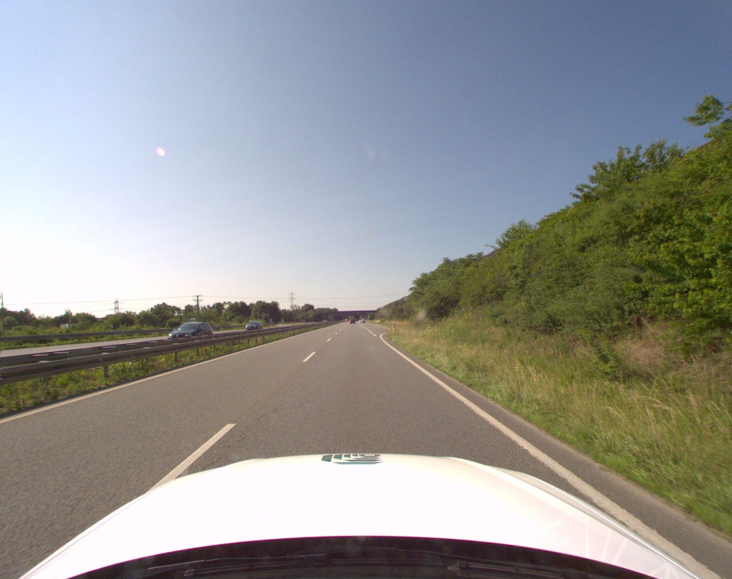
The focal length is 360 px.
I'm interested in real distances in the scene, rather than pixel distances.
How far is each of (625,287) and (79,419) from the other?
1147 cm

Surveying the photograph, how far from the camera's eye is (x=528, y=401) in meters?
5.87

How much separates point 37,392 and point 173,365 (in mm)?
5097

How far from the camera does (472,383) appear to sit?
7874 millimetres

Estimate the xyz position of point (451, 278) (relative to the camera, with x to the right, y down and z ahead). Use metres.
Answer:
(8.32, -1.01, 36.20)

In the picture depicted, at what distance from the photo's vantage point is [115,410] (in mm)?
5900

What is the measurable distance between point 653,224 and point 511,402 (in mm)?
6042

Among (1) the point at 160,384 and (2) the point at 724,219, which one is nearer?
(2) the point at 724,219

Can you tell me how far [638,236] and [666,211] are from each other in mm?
819

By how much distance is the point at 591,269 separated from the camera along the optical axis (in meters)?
11.3

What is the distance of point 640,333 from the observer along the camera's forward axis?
914cm

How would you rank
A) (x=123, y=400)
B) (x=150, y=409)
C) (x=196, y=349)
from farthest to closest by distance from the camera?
(x=196, y=349) > (x=123, y=400) > (x=150, y=409)

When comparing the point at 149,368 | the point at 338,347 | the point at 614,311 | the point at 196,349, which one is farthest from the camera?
the point at 338,347

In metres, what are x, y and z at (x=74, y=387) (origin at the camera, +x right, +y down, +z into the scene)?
(-6.81, 2.26, 7.89)

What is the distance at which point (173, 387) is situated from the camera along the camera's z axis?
25.9 feet

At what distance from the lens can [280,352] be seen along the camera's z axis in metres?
16.6

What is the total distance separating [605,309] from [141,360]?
14535 mm

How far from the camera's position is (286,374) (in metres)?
10.0

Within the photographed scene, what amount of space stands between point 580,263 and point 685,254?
15.8 feet

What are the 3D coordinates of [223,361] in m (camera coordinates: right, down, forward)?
(-5.50, 2.73, 13.40)

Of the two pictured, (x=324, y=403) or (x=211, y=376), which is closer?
(x=324, y=403)

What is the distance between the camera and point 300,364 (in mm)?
12119

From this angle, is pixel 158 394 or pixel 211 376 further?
pixel 211 376
